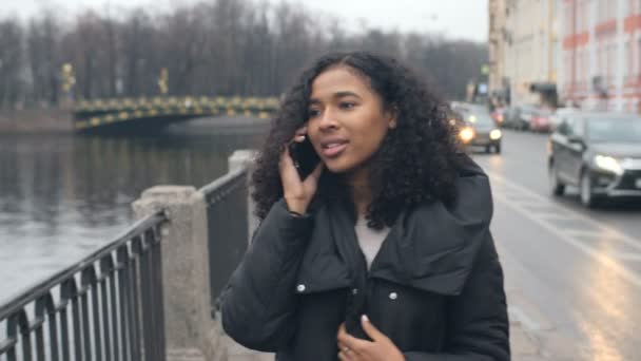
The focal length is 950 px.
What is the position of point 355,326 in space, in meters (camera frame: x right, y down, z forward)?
(0.08, 0.34, 2.21)

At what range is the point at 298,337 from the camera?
7.45 ft

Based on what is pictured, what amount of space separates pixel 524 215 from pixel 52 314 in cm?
1270

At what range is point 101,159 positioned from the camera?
139 ft

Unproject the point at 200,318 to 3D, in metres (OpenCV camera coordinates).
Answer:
(-0.68, 0.78, 5.38)

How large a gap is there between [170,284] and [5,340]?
2668 millimetres

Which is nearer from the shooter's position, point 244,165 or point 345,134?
point 345,134

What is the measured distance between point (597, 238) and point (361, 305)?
10.7 meters

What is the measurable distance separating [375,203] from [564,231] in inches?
440

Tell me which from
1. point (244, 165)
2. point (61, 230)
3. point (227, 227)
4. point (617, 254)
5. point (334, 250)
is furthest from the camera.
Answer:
point (61, 230)

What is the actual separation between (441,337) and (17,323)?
3.98ft

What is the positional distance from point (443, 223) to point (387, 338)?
0.30 m

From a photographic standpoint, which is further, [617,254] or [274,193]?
[617,254]

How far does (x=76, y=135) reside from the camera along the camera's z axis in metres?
75.1

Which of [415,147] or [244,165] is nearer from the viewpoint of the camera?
[415,147]

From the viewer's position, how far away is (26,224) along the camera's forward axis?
20.9 meters

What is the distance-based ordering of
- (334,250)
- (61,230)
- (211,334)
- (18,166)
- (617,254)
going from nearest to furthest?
(334,250), (211,334), (617,254), (61,230), (18,166)

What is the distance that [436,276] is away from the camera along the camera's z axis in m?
2.17

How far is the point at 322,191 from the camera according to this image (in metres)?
2.37

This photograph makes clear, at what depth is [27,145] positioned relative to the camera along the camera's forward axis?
5800 centimetres

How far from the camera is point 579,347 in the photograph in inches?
259

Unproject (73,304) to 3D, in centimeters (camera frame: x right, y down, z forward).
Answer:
(-84, 42, 323)

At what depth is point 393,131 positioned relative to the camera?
7.72ft
